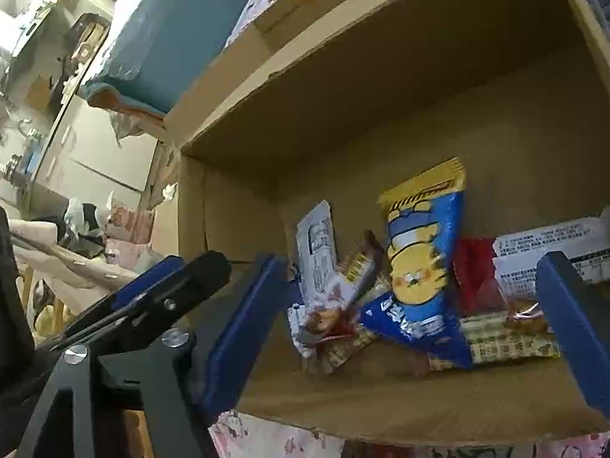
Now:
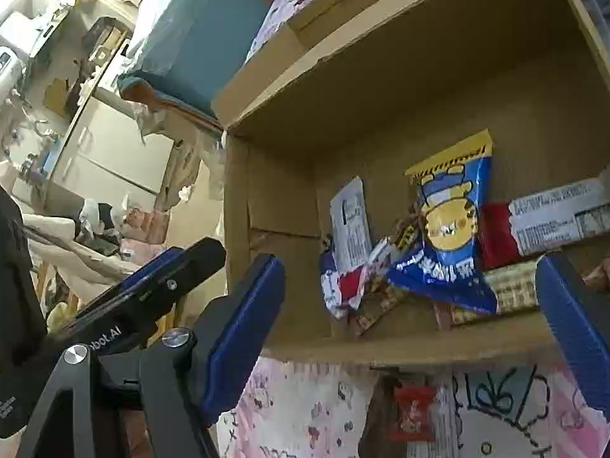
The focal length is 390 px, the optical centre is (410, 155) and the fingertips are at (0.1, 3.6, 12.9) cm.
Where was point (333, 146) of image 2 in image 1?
[301, 159]
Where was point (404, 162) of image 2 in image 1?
[378, 184]
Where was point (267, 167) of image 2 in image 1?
[225, 188]
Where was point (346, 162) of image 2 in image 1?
[314, 181]
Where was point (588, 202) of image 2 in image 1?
[586, 246]
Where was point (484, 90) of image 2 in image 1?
[467, 104]
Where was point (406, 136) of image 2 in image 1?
[380, 155]
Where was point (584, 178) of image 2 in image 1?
[583, 217]
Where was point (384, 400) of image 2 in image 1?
[357, 447]
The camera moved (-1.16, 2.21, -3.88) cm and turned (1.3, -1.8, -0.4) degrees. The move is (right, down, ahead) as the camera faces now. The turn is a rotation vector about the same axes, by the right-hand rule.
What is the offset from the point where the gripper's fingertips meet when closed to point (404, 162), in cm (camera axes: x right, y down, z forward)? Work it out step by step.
Match in image 1: (378, 184)
Lens distortion: small
With the camera's turn undone = (378, 184) rotated by (-1.3, 1.8, 0.4) degrees = (390, 193)
Disparity in y = 193 - 162 = 31 px
Pixels from centre = 193 - 155 = 38 px
Depth = (focal length × move down - pixels from centre × move ahead) / disparity = (390 × 2.21 - 38 × (-3.88)) / 31 = (861.9 - (-147.44)) / 31 = 1009.34 / 31 = 32.6 cm
Right of the camera = (x - centre x) × depth / focal length = (404 - 410) × 32.6 / 390 = -0.5 cm
Down from the camera = (y - centre y) × depth / focal length = (162 - 155) × 32.6 / 390 = 0.6 cm
From the fingertips = (right, down, depth) - fingertips = (-0.5, 0.6, 32.6) - (0.1, 3.6, 12.9) = (-0.6, -3.0, 19.7) cm
Would closing now pinch that exact spot? no
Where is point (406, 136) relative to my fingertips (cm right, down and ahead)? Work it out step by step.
Match in image 1: (380, 155)
Lens distortion: small
With the camera's turn undone = (380, 155) rotated by (-1.3, 1.8, 0.4) degrees = (392, 164)
Disparity in y = 164 - 136 = 28 px
Pixels from centre = 164 - 155 = 9 px
Depth = (focal length × move down - pixels from centre × move ahead) / disparity = (390 × 2.21 - 9 × (-3.88)) / 28 = (861.9 - (-34.92)) / 28 = 896.82 / 28 = 32.0 cm
Right of the camera = (x - centre x) × depth / focal length = (406 - 410) × 32.0 / 390 = -0.3 cm
Down from the camera = (y - centre y) × depth / focal length = (136 - 155) × 32.0 / 390 = -1.6 cm
From the fingertips = (right, down, depth) - fingertips = (-0.3, -1.6, 32.0) - (0.1, 3.6, 12.9) = (-0.4, -5.2, 19.1) cm
Would closing now pinch that exact spot? no
